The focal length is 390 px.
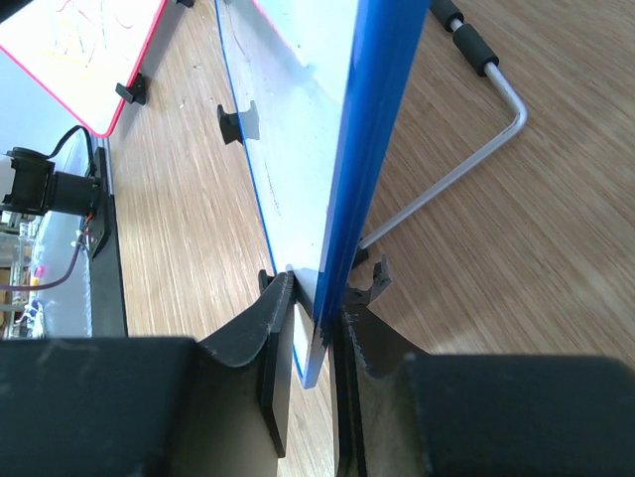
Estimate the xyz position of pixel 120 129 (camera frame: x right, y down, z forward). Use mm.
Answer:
(-317, -173, 616)

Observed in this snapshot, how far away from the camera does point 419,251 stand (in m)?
0.192

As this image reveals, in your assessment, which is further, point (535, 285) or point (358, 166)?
point (535, 285)

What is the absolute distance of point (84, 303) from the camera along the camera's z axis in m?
0.599

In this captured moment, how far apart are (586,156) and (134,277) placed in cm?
47.2

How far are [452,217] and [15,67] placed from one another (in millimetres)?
880

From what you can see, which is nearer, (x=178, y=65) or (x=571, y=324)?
(x=571, y=324)

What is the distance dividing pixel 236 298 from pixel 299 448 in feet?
0.390

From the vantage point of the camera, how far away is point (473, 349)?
0.546 feet

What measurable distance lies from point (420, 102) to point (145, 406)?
204mm

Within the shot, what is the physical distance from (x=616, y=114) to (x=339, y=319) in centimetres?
13.0

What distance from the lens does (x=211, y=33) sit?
16.30 inches

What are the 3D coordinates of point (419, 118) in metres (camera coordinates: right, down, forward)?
(0.053, -0.063, 0.204)

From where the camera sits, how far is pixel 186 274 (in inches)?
14.68

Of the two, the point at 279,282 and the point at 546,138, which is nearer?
the point at 279,282

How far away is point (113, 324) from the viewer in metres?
0.498

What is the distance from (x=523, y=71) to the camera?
0.168 m

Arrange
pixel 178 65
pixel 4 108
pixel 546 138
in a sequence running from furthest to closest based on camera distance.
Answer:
pixel 4 108 → pixel 178 65 → pixel 546 138

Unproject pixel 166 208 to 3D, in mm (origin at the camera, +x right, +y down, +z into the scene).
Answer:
(-171, -33, 434)

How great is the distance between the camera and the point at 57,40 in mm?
541

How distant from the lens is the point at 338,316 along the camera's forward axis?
103 millimetres

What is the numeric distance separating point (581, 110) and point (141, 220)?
47.0 centimetres

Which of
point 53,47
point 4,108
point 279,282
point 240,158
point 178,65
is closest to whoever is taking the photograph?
point 279,282
